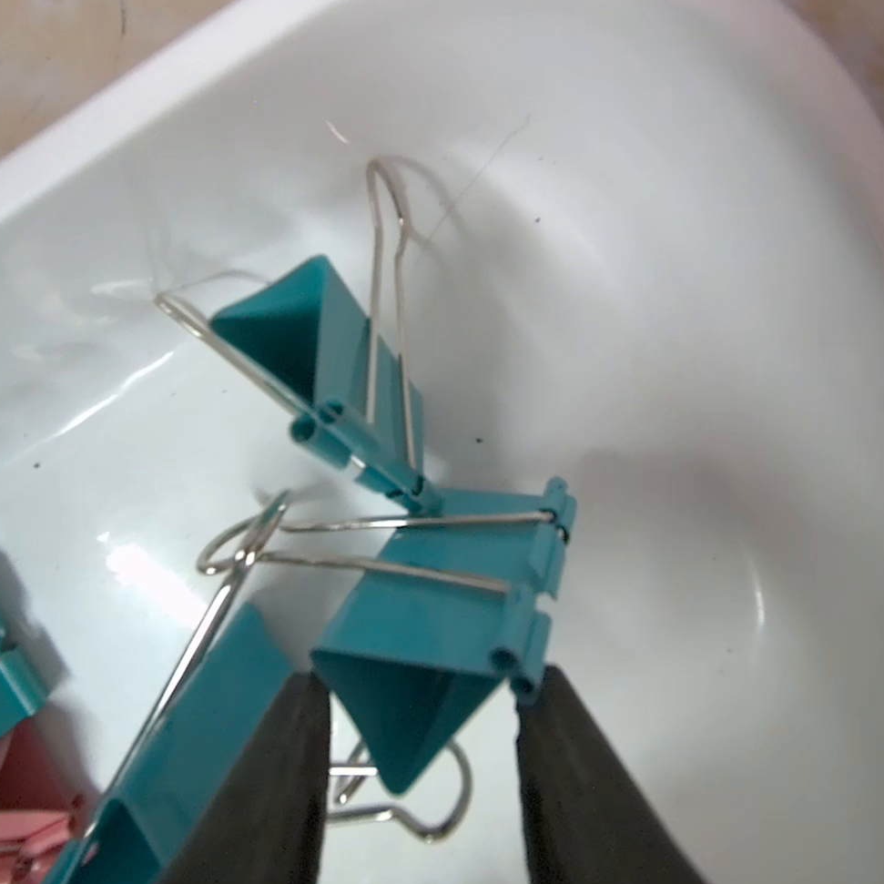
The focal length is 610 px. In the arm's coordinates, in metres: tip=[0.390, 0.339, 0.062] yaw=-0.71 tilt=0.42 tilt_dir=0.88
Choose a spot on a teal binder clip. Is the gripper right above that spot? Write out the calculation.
Teal binder clip: pixel (285, 327)
Spot straight below the gripper: (418, 719)
Offset right in the picture: about -0.020 m
Offset up in the picture: about 0.058 m
Picture right, in the arm's axes = (cos(yaw), sin(yaw)) = (cos(-0.71), sin(-0.71)) = (0.758, -0.652)
Picture up, in the arm's axes = (-sin(yaw), cos(yaw)) = (0.652, 0.758)
Move = offset right * picture right + offset up * picture up = -0.020 * (0.758, -0.652) + 0.058 * (0.652, 0.758) = (0.023, 0.057) m
New position = tip + move = (0.390, 0.339) + (0.023, 0.057) = (0.413, 0.396) m
Length of the move = sqrt(0.023^2 + 0.057^2) = 0.061 m
Lined up (within 0.02 m)? 0.061 >= 0.02, so no
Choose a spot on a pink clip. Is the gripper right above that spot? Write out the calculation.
Pink clip: pixel (5, 808)
Spot straight below the gripper: (418, 719)
Offset right in the picture: about -0.089 m
Offset up in the picture: about -0.038 m
Picture right, in the arm's axes = (cos(yaw), sin(yaw)) = (cos(-0.71), sin(-0.71)) = (0.758, -0.652)
Picture up, in the arm's axes = (-sin(yaw), cos(yaw)) = (0.652, 0.758)
Move = offset right * picture right + offset up * picture up = -0.089 * (0.758, -0.652) + (-0.038) * (0.652, 0.758) = (-0.092, 0.029) m
New position = tip + move = (0.390, 0.339) + (-0.092, 0.029) = (0.298, 0.368) m
Length of the move = sqrt((-0.092)^2 + 0.029^2) = 0.096 m
Lined up (within 0.02 m)? 0.096 >= 0.02, so no
